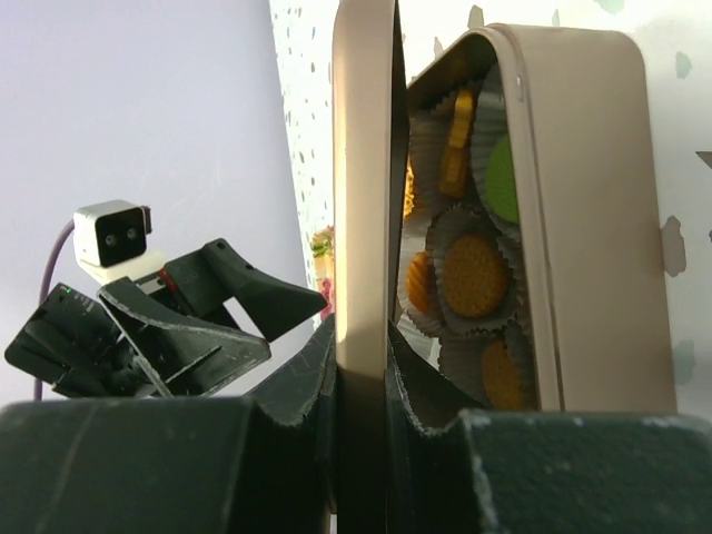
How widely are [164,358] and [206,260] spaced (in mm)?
99

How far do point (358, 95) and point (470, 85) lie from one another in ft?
0.45

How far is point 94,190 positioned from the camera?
2.288ft

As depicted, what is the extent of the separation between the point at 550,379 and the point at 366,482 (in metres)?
0.08

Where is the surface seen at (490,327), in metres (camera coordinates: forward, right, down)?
(0.222, 0.064, 0.027)

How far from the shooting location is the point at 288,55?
66.3cm

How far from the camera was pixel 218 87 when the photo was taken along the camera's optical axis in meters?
0.77

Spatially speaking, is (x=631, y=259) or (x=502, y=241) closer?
(x=631, y=259)

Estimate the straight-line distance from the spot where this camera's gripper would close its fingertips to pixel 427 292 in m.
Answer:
0.14

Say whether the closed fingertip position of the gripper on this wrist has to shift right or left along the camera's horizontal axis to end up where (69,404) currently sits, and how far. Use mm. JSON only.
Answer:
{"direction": "left", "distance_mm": 22}

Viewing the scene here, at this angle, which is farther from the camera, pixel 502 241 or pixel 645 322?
pixel 502 241

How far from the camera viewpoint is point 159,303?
1.077 ft

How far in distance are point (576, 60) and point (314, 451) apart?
146 millimetres

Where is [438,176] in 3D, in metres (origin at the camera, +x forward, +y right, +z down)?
(0.252, 0.043, -0.056)

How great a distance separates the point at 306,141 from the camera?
62.6cm

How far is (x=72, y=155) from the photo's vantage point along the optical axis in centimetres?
68.9

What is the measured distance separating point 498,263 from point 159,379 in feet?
0.75

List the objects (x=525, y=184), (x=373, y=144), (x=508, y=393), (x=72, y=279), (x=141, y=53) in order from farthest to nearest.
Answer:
(x=141, y=53) > (x=72, y=279) > (x=508, y=393) > (x=525, y=184) > (x=373, y=144)

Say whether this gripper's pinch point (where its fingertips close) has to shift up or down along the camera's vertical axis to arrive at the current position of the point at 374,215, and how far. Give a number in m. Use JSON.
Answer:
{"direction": "up", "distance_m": 0.030}

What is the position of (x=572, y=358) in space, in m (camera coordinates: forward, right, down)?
(0.141, 0.067, 0.027)

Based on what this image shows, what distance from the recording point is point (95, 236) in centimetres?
30.5

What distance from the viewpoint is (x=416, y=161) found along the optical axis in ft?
0.83

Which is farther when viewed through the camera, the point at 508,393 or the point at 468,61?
the point at 508,393

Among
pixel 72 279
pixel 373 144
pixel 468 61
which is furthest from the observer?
pixel 72 279

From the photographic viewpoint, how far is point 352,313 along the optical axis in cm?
9.3

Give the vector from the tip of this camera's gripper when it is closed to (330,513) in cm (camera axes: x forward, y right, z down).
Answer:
(-5.6, -0.6, 3.4)

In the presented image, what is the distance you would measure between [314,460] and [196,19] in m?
0.89
